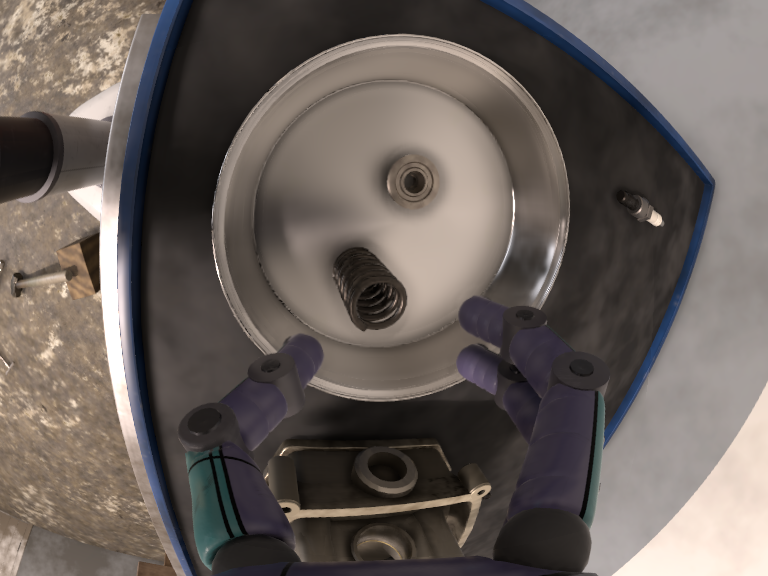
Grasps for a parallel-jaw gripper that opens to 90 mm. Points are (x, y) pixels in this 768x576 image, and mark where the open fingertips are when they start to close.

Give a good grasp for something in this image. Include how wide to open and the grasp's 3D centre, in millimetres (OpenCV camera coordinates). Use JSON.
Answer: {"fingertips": [[361, 172], [451, 182]], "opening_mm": 42, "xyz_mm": [11, -48, 143]}

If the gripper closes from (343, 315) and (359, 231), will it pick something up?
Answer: Yes

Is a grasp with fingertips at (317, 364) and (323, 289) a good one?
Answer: No

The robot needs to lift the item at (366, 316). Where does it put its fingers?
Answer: [[316, 304], [404, 247]]

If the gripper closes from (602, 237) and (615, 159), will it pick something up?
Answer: No

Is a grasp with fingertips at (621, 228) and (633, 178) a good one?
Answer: Yes

